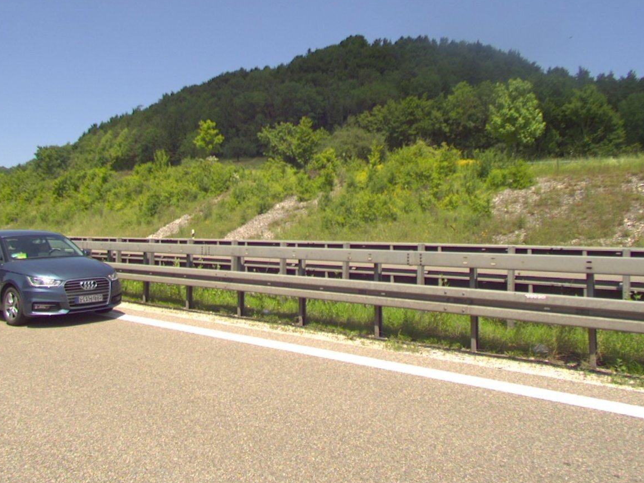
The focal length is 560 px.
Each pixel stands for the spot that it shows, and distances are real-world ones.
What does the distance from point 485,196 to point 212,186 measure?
27001mm

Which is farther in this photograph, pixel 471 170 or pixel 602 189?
pixel 471 170

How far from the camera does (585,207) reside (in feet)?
99.4

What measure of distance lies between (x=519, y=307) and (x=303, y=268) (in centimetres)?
330

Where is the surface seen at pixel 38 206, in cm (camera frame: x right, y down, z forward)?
(-3771, -454, 7052)

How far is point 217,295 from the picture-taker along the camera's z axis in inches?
420

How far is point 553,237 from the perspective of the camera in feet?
92.6

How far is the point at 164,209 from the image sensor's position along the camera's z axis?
51074 millimetres

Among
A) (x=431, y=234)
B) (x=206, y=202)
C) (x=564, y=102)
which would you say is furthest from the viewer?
(x=564, y=102)

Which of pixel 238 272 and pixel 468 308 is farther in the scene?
pixel 238 272

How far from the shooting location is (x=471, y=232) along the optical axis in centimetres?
3088

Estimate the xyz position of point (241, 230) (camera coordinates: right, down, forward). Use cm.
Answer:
(-622, -80, 4203)

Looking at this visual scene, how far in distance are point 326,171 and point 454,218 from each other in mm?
16504

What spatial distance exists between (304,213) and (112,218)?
75.7 feet

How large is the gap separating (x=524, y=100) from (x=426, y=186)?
8737 millimetres

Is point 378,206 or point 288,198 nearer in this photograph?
point 378,206

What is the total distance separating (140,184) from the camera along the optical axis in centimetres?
5893

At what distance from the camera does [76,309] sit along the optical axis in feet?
27.5

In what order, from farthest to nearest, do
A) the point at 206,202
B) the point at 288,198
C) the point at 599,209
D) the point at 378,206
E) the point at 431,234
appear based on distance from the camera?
1. the point at 206,202
2. the point at 288,198
3. the point at 378,206
4. the point at 431,234
5. the point at 599,209

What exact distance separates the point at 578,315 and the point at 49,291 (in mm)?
7003

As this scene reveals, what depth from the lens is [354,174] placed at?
4574cm

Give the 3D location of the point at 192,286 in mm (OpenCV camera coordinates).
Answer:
(-2253, 761, 9510)

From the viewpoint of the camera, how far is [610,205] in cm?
2976
